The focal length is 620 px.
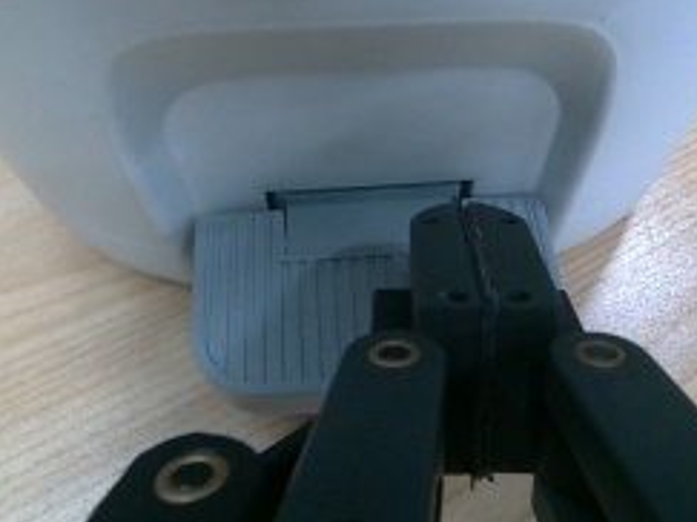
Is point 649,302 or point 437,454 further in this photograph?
point 649,302

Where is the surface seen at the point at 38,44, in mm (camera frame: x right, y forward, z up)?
(-38, 83, 27)

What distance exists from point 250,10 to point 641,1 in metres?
0.05

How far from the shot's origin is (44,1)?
76mm

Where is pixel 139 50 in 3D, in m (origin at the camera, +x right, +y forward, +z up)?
(-0.026, 0.082, 0.026)

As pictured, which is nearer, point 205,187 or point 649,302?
point 205,187

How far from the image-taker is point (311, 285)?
0.10 meters

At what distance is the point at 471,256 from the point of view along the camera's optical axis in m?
0.09

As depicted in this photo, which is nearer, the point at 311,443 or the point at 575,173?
the point at 311,443

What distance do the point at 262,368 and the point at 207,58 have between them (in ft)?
0.15

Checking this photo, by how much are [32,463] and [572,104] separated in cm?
12.2

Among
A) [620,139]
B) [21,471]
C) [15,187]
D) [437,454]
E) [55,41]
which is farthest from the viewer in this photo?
[15,187]

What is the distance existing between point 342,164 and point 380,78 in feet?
0.07

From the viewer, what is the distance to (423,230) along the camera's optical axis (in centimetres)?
9.6

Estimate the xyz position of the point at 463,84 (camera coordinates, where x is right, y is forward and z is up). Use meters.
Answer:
(0.018, 0.097, 0.028)

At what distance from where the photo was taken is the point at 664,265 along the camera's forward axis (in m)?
0.14

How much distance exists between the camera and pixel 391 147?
0.11 metres

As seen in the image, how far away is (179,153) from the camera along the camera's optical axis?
0.355 feet

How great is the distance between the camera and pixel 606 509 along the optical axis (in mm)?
59

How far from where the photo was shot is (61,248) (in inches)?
6.12

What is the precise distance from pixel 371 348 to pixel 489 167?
0.178ft

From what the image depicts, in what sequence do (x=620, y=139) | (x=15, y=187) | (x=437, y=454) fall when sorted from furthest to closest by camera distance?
(x=15, y=187) > (x=620, y=139) > (x=437, y=454)
